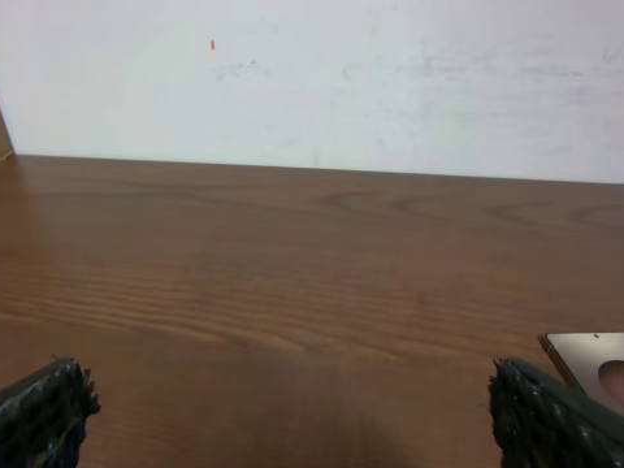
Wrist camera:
How far off is pixel (534,434) from whoever took this picture (centimetres)? Digits only.
7.9
How far off is pixel (224,200) from whoever took this picture (centimetres)? Digits only.
52.3
How far off is pixel (557,198) from whoever took this picture (centimetres)? Digits only.
54.7
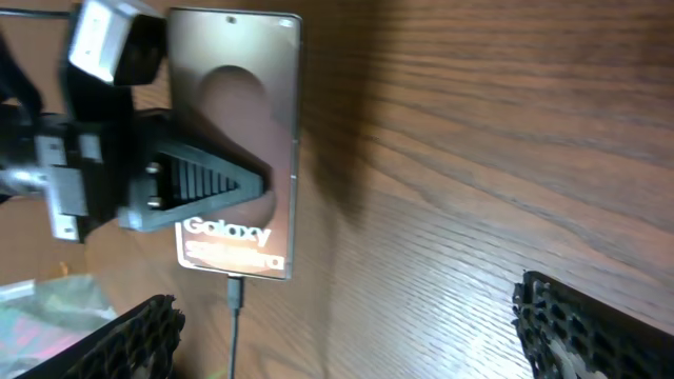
How far off is pixel (220,264) from whoever took this picture (centimetres)? Digits only.
22.3
How far off is pixel (209,113) from whoever took this picture (centimetres)? Digits only.
19.5
How far off is pixel (481,218) from whoever took this picture (centimetres)? Digits only.
19.3
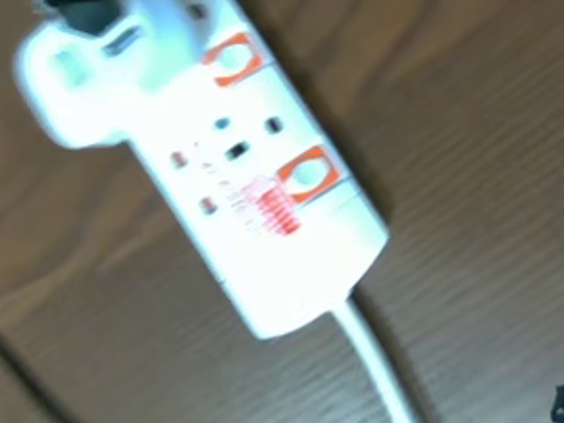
How far off is pixel (391,227) from whoever took this picture (centimetres)? Digits only.
25.8
How far off is pixel (172,352) from whoever took this picture (centimetres)? Digits only.
28.2
How far off is pixel (393,218) from whoever took this picture (centimetres)? Digits only.
25.7
